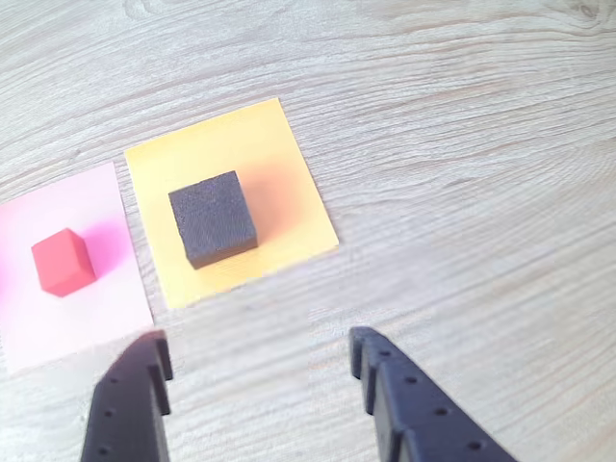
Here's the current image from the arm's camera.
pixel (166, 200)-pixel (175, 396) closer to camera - pixel (175, 396)
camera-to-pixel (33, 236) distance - 0.321 m
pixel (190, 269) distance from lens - 0.317 m
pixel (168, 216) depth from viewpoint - 0.330 m
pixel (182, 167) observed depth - 0.343 m
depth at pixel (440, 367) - 0.300 m
